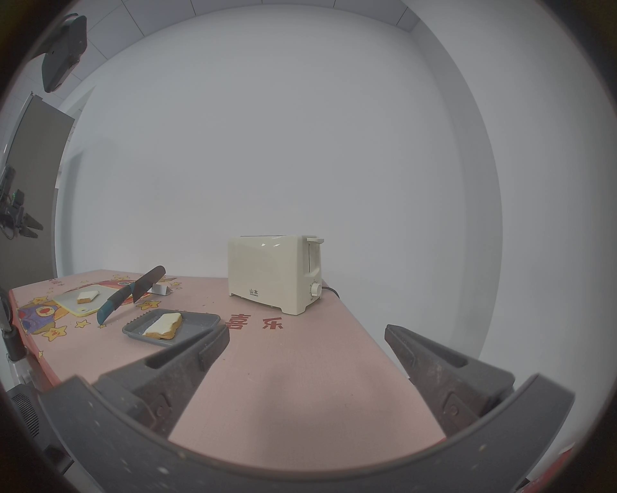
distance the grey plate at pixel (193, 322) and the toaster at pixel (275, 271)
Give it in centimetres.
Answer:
18.7 centimetres
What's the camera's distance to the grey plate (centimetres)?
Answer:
25.5 centimetres
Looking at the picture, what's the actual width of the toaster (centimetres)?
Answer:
14.8 centimetres
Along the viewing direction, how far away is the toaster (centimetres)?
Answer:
33.6 centimetres
